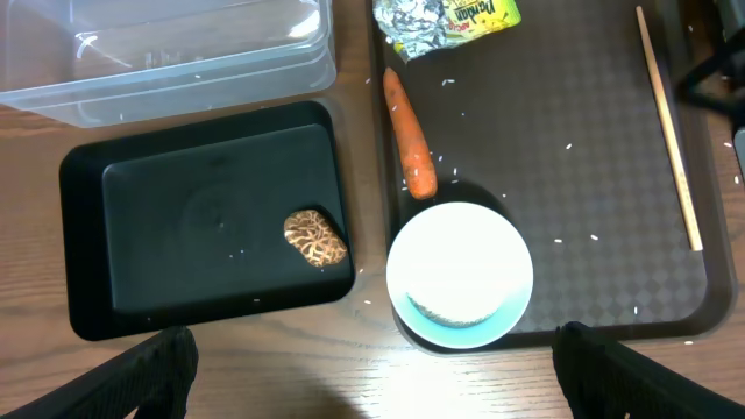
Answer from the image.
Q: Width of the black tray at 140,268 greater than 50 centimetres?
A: nope
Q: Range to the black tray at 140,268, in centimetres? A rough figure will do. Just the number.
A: 38
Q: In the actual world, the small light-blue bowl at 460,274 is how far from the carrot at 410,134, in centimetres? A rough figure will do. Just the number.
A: 14
